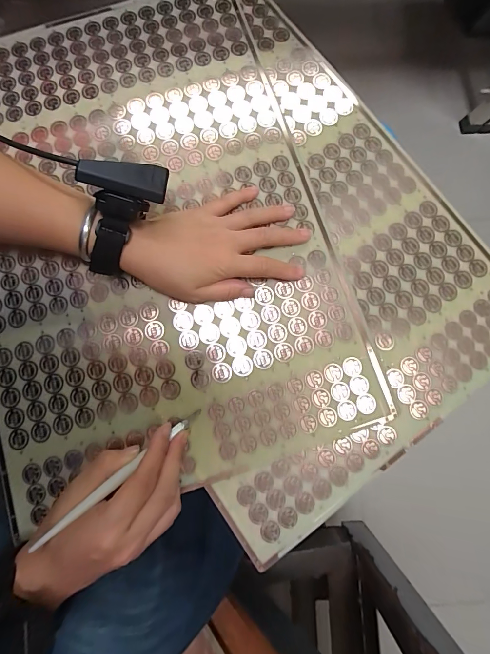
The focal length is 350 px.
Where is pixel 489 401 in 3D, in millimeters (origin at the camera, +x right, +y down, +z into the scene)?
(1039, 298, 1626)

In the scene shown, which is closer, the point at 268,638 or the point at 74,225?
the point at 74,225

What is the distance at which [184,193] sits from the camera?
33.9 cm

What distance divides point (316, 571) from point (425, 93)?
1076mm

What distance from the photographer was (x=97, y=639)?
312 mm

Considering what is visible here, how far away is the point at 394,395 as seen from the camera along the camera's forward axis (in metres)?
0.346

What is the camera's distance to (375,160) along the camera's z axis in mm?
360

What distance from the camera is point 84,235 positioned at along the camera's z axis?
27.3cm

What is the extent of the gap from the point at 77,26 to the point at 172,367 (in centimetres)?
39.5

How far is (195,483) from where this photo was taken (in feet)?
1.069

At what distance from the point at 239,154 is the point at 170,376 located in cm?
23.8

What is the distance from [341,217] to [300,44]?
212 mm

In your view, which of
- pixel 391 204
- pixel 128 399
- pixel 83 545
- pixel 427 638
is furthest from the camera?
pixel 427 638

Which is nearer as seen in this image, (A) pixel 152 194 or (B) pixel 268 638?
(A) pixel 152 194

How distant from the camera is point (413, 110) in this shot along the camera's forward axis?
2.950 feet

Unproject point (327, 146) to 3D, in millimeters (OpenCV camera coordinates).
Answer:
(88, -195, 355)

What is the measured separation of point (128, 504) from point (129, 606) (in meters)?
0.121

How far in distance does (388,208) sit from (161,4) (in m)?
0.346

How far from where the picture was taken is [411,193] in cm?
36.0

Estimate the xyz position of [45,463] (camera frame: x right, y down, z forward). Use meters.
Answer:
(-0.180, 0.120, 0.316)

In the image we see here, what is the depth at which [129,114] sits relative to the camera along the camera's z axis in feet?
1.108

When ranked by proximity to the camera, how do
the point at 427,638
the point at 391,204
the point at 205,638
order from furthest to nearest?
1. the point at 205,638
2. the point at 427,638
3. the point at 391,204

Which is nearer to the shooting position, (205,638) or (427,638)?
(427,638)
